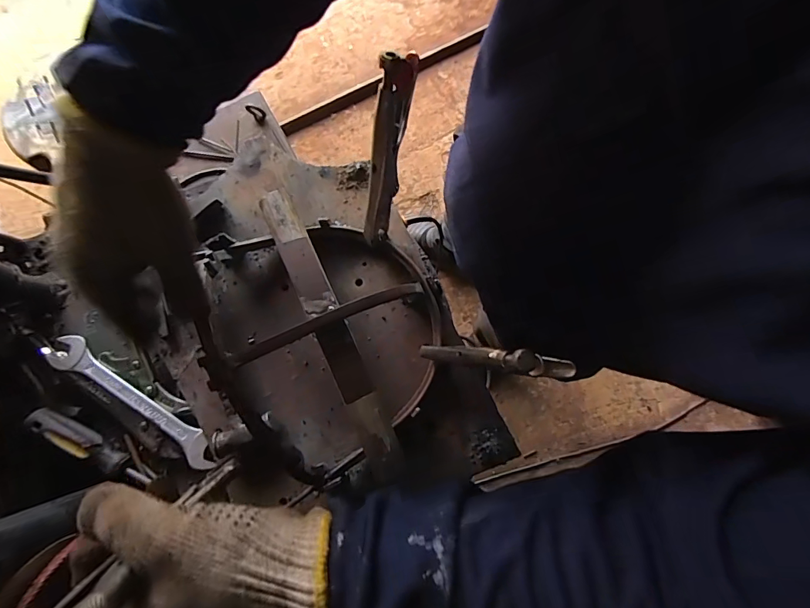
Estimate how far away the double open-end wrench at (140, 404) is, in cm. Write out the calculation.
Opposite edges: (48, 346), (214, 466)
True span parallel to the image plane ≈ 21.2 cm
Apparent span = √((214 − 48)² + (466 − 346)²) = 205 px
Focal length ≈ 420 px
Depth = focal length × true span ÷ apparent span = 420 × 21.2 ÷ 205 = 43.4 cm
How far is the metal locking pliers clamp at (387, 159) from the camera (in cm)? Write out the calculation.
Opposite edges: (396, 52), (379, 243)
True span parallel to the image plane ≈ 15.9 cm
Apparent span = √((396 − 379)² + (243 − 52)²) = 192 px
Depth = focal length × true span ÷ apparent span = 420 × 15.9 ÷ 192 = 34.8 cm
